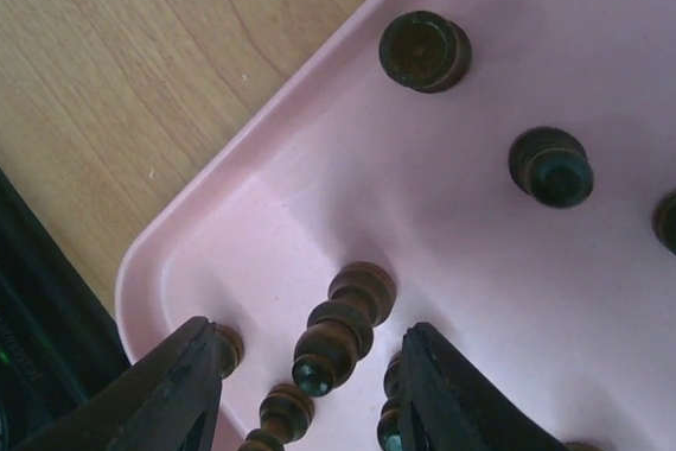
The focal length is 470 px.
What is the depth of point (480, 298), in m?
0.114
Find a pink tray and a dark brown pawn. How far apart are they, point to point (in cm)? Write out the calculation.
Pink tray: pixel (357, 166), depth: about 11.9 cm
Dark brown pawn: pixel (338, 338), depth: about 9.3 cm
Gap across the image: about 3.6 cm
Depth gap = 11.9 - 9.3 = 2.6 cm
Total distance = sqrt(gap across the image^2 + depth gap^2) = sqrt(3.6^2 + 2.6^2) = 4.4 cm
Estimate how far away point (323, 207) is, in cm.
12.5
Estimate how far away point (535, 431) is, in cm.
5.5
